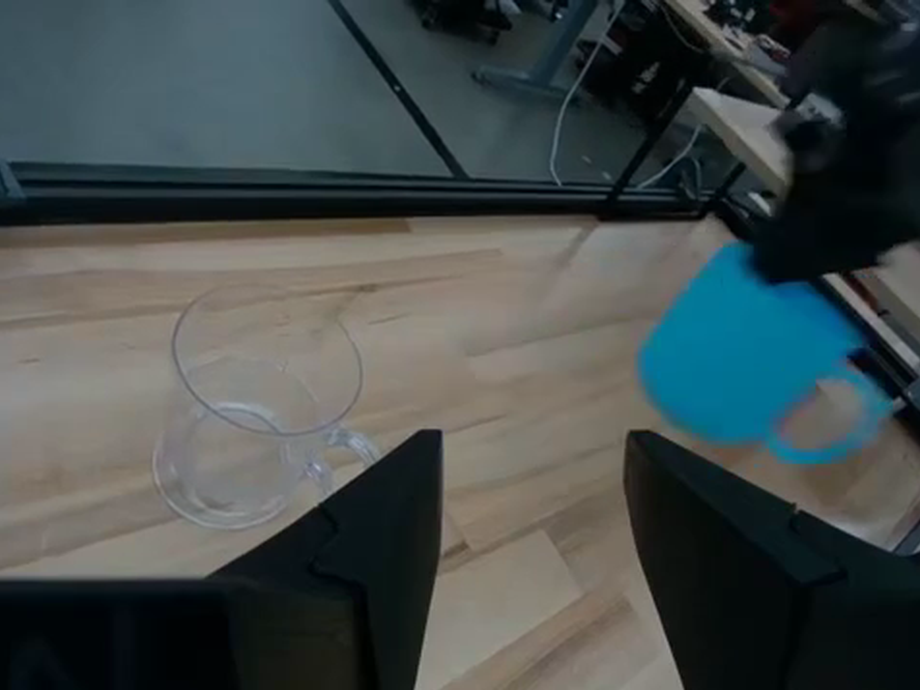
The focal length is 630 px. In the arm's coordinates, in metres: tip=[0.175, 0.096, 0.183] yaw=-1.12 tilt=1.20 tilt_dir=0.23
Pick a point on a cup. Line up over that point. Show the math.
Cup: pixel (263, 346)
Going straight down, the gripper lands: below the picture
Error right in the picture ≈ -0.041 m
Error up in the picture ≈ 0.183 m
Picture right, in the arm's axes = (cos(yaw), sin(yaw)) = (cos(-1.12), sin(-1.12)) = (0.436, -0.900)
Picture up, in the arm's axes = (-sin(yaw), cos(yaw)) = (0.900, 0.436)
Move = error right × picture right + error up × picture up = -0.041 × (0.436, -0.900) + 0.183 × (0.900, 0.436) = (0.147, 0.117) m
New position = tip + move = (0.175, 0.096) + (0.147, 0.117) = (0.322, 0.213) m
Distance to move = √(0.147² + 0.117²) = 0.188 m
Lined up already (within 0.02 m)? 0.188 ≥ 0.02, so no
